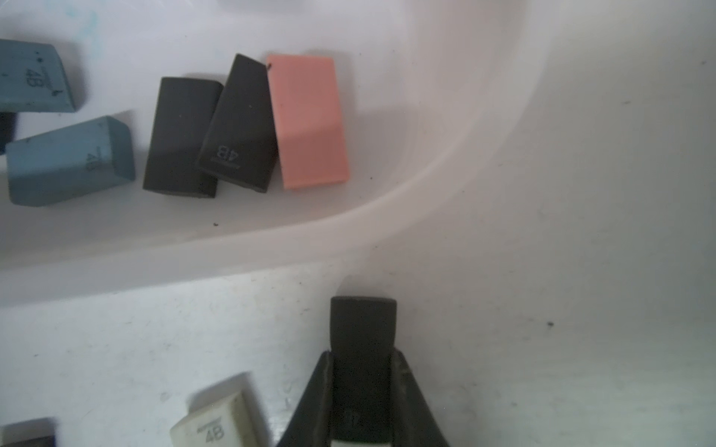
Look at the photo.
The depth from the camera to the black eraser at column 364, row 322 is 8.9 centimetres.
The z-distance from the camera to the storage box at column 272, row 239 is 10.7 centimetres.
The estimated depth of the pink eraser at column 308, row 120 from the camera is 9.4 centimetres.
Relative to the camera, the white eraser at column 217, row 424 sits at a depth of 9.2 centimetres.
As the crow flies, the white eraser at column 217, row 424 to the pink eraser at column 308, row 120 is 10.9 centimetres.
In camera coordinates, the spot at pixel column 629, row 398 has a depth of 9.5 centimetres.
